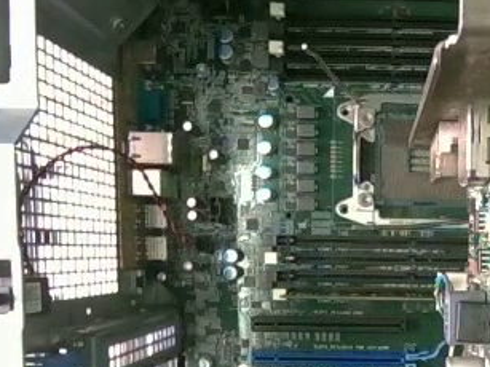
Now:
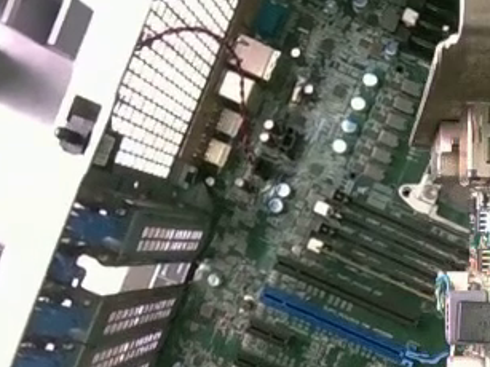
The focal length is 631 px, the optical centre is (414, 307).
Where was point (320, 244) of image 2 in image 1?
[283, 292]
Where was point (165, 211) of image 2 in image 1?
[128, 323]
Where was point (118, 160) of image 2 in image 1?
[58, 297]
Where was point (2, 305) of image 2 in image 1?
out of view
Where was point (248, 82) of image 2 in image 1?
[153, 172]
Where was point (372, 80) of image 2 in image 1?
[268, 120]
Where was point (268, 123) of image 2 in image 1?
[191, 201]
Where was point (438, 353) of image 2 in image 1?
[436, 345]
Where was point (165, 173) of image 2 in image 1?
[114, 288]
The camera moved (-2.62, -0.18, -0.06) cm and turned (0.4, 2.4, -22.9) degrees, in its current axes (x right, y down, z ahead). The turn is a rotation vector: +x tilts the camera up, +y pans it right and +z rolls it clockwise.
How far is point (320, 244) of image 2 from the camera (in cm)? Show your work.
Match in image 1: (283, 292)
Lens distortion: small
Without the rotation = (283, 292) rotated by (-0.4, -2.4, 22.9) degrees = (271, 241)
Parallax in x = 271 - 320 = -49 px
Pixels from centre = 271 - 414 = -143 px
Depth = (focal length * move right - pixels from centre * move ahead) / parallax = (631 * (-2.62) - (-143) * (-0.06)) / (-49) = (-1653.22 - 8.58) / (-49) = -1661.8 / (-49) = 33.9 cm
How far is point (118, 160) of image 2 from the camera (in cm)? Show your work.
Match in image 1: (58, 297)
Lens distortion: small
Without the rotation = (58, 297) rotated by (-0.4, -2.4, 22.9) degrees = (55, 155)
Parallax in x = 55 - 118 = -63 px
Pixels from centre = 55 - 414 = -359 px
Depth = (focal length * move right - pixels from centre * move ahead) / parallax = (631 * (-2.62) - (-359) * (-0.06)) / (-63) = (-1653.22 - 21.54) / (-63) = -1674.76 / (-63) = 26.6 cm
